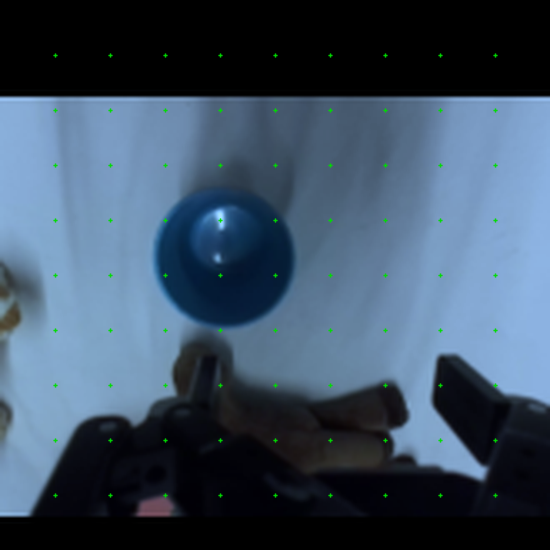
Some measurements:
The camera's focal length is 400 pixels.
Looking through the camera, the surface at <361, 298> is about 320 mm away.
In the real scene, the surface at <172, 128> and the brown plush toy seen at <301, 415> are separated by 229 mm, point to point.
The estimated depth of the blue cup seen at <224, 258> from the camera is 293 mm.
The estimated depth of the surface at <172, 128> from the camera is 285 mm.
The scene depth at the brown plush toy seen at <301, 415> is 304 mm.
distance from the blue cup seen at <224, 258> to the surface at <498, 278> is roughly 214 mm
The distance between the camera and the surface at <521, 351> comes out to 339 mm.
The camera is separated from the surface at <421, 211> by 310 mm.
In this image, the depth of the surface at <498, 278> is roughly 324 mm.
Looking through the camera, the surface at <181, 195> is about 295 mm away.
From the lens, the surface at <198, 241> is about 288 mm away.
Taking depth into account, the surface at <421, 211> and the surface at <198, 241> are 166 mm apart.
